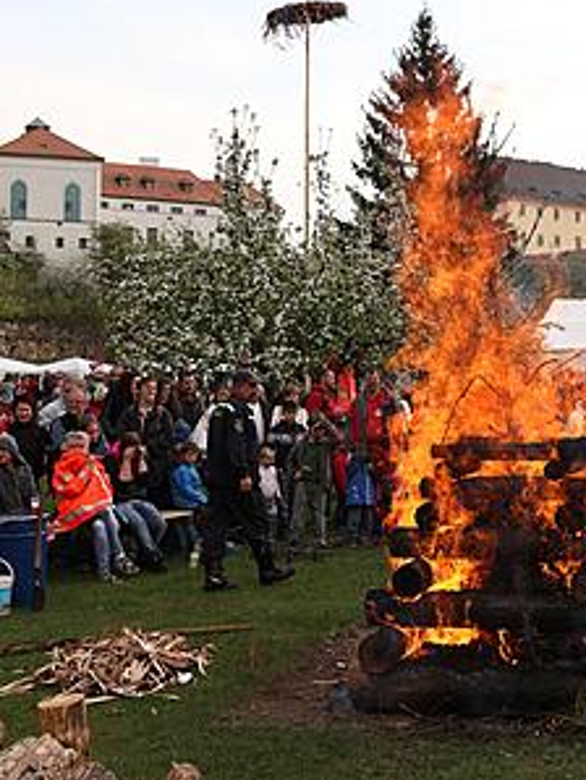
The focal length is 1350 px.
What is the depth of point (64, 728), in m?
6.543
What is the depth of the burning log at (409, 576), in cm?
850.8
